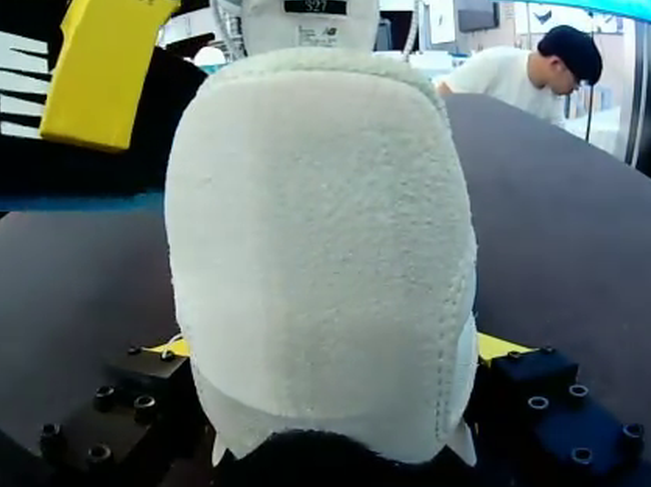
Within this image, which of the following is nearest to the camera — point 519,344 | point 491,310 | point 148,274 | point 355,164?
point 355,164

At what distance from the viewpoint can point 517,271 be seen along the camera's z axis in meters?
0.178

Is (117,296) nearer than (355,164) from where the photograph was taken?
No

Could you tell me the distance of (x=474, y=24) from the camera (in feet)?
14.024

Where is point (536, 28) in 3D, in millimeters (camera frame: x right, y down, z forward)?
(2670, -2651, 2860)

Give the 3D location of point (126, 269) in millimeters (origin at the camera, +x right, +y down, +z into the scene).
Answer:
(-149, 24, 216)

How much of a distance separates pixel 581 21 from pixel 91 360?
4048mm

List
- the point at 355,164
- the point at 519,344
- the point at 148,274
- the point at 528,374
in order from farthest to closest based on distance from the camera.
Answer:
the point at 148,274
the point at 519,344
the point at 528,374
the point at 355,164

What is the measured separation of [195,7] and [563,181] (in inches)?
279.88

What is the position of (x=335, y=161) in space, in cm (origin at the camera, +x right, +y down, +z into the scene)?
(0.1, -1.1, 4.4)

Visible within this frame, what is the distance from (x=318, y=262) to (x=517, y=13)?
512.7 centimetres

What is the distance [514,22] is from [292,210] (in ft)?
16.965

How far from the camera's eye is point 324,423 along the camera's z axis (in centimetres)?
5.1

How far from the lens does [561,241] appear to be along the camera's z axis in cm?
19.5

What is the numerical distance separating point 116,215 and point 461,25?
20.668 ft

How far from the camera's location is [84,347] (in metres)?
0.149

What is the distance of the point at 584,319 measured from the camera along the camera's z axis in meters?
0.134

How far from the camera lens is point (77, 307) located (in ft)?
0.586

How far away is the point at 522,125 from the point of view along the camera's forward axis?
49.7 cm

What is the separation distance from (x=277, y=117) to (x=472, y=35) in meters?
6.193

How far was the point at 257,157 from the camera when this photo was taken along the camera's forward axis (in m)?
0.045

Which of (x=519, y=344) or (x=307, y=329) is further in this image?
(x=519, y=344)

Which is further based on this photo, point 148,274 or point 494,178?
point 494,178
